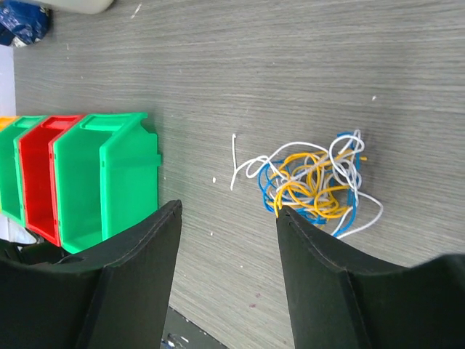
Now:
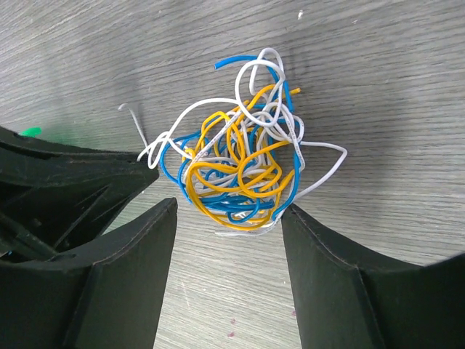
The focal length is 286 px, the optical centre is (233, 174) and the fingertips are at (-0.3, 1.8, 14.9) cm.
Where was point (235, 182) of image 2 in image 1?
[311, 202]
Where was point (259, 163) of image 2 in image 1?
[325, 195]
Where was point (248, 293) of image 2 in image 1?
[278, 275]
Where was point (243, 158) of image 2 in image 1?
[320, 189]
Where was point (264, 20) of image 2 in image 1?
[348, 93]
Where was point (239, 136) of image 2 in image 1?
[319, 174]
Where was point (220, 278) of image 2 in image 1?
[258, 260]
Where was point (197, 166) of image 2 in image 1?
[290, 185]
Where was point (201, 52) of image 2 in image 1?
[296, 99]
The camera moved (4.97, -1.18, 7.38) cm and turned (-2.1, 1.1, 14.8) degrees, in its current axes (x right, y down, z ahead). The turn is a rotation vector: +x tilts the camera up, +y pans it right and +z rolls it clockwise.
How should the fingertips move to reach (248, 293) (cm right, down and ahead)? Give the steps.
In image 1: (278, 275)
Lens distortion: small
With the camera's turn undone = (278, 275) rotated by (2.1, -1.1, -14.8) degrees = (295, 249)
Shift in x = 295 − 248 = 47 px
Pixels from centre = 295 − 233 = 62 px
Depth = (focal length × move right − pixels from centre × move ahead) ÷ shift = (286 × 4.97 − 62 × 7.38) ÷ 47 = (1421.42 − 457.56) ÷ 47 = 963.86 ÷ 47 = 20.5 cm
Right of the camera = (x − centre x) × depth ÷ focal length = (248 − 233) × 20.5 ÷ 286 = 1.1 cm
Down from the camera = (y − centre y) × depth ÷ focal length = (293 − 174) × 20.5 ÷ 286 = 8.5 cm
Offset = (right, down, depth) − fingertips = (1.1, 8.5, 20.5) − (-0.3, 1.8, 14.9) = (1.4, 6.7, 5.6) cm
Between the fingers? no
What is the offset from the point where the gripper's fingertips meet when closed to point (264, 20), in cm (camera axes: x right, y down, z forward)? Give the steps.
In image 1: (348, 93)
Lens distortion: small
With the camera's turn undone = (348, 93) rotated by (2.1, -1.1, -14.8) degrees = (317, 56)
Shift in x = 317 − 264 = 53 px
Pixels from centre = 317 − 233 = 84 px
Depth = (focal length × move right − pixels from centre × move ahead) ÷ shift = (286 × 4.97 − 84 × 7.38) ÷ 53 = (1421.42 − 619.92) ÷ 53 = 801.5 ÷ 53 = 15.1 cm
Right of the camera = (x − centre x) × depth ÷ focal length = (264 − 233) × 15.1 ÷ 286 = 1.6 cm
Down from the camera = (y − centre y) × depth ÷ focal length = (20 − 174) × 15.1 ÷ 286 = -8.1 cm
Offset = (right, down, depth) − fingertips = (1.6, -8.1, 15.1) − (-0.3, 1.8, 14.9) = (1.9, -9.9, 0.2) cm
Between the fingers? no
